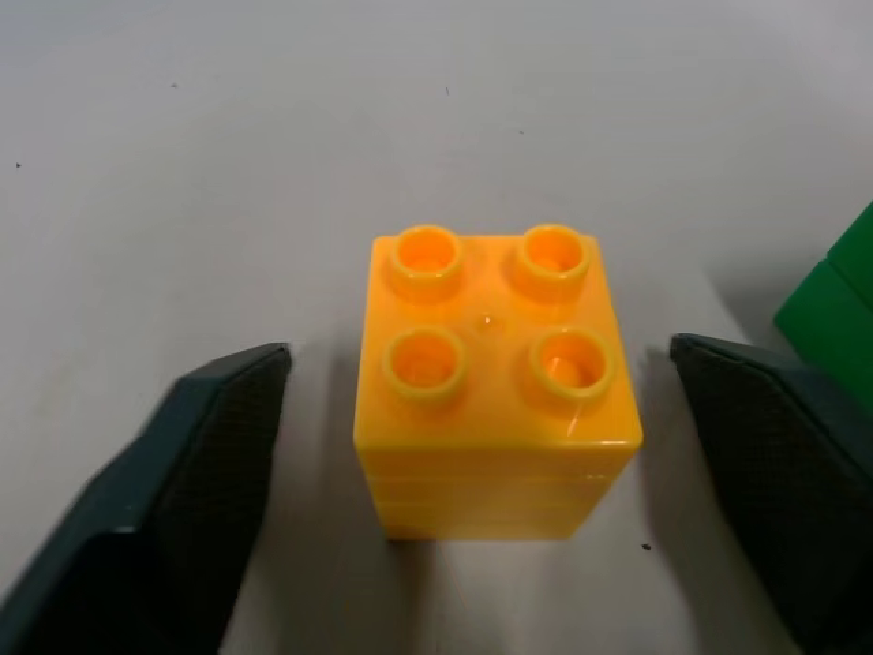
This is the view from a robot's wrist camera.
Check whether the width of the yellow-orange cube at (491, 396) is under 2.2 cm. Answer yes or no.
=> no
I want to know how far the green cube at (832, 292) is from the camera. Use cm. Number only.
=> 9.1
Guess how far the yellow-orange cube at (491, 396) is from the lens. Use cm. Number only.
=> 6.5
